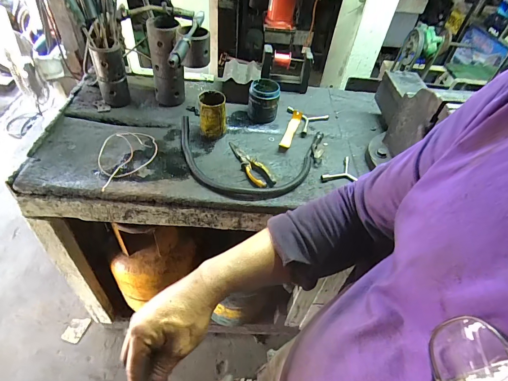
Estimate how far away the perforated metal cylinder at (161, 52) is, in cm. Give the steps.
Edge pixels: (161, 15), (171, 106)
Real size ≈ 27.3 cm
Size in pixels = √((171 − 161)² + (106 − 15)²) = 92 px
Focal length ≈ 300 px
Depth = focal length × real size ÷ size in pixels = 300 × 27.3 ÷ 92 = 89.0 cm
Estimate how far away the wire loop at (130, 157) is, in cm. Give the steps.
Edge pixels: (99, 171), (155, 138)
Real size ≈ 17.1 cm
Size in pixels = √((155 − 99)² + (171 − 138)²) = 65 px
Depth = focal length × real size ÷ size in pixels = 300 × 17.1 ÷ 65 = 78.9 cm
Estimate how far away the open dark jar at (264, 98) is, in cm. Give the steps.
Edge pixels: (262, 78), (262, 124)
Real size ≈ 14.2 cm
Size in pixels = 124 − 78 = 46 px
Depth = focal length × real size ÷ size in pixels = 300 × 14.2 ÷ 46 = 92.6 cm
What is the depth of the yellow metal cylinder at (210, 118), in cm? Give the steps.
Edge pixels: (211, 90), (213, 139)
Real size ≈ 13.8 cm
Size in pixels = √((213 − 211)² + (139 − 90)²) = 49 px
Depth = focal length × real size ÷ size in pixels = 300 × 13.8 ÷ 49 = 84.5 cm
